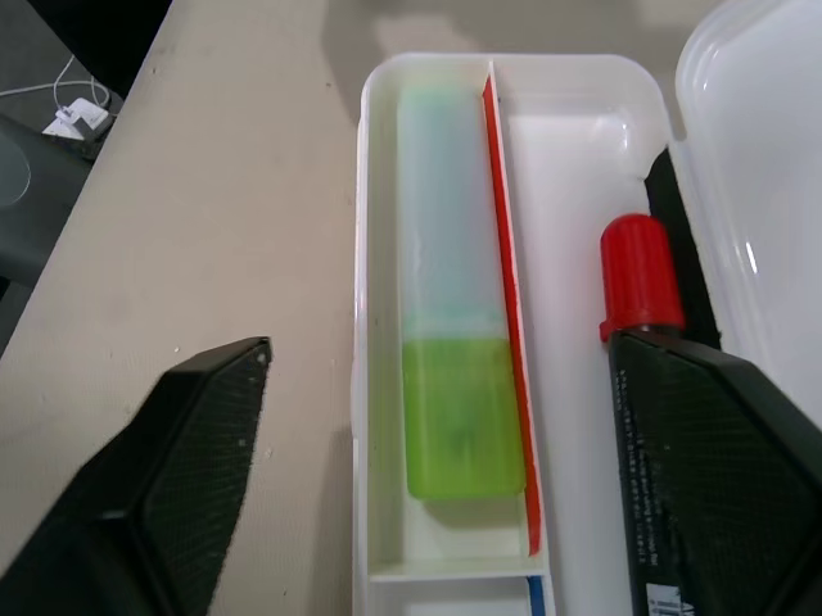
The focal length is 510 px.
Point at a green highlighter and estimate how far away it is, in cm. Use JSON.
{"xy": [464, 442], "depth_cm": 11.6}
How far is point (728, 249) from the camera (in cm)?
13.3
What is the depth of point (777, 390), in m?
0.069
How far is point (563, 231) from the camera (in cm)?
15.2
